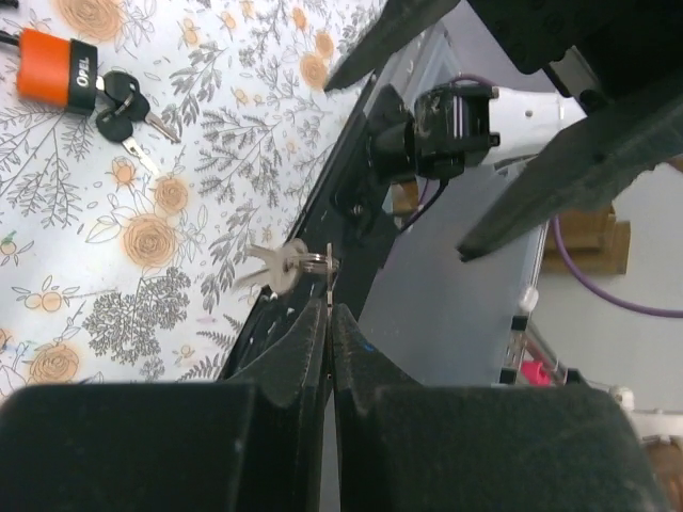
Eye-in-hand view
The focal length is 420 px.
camera-to-spot at pixel (448, 124) distance - 40.4 cm
camera-to-spot at pixel (599, 469) distance - 2.9 cm
camera-to-spot at pixel (570, 220) distance - 241.1 cm
camera-to-spot at pixel (137, 377) distance - 30.9 cm
camera-to-spot at pixel (213, 154) distance - 36.3 cm
camera-to-spot at pixel (585, 326) distance - 219.7 cm
the spot at pixel (339, 160) depth value - 46.7 cm
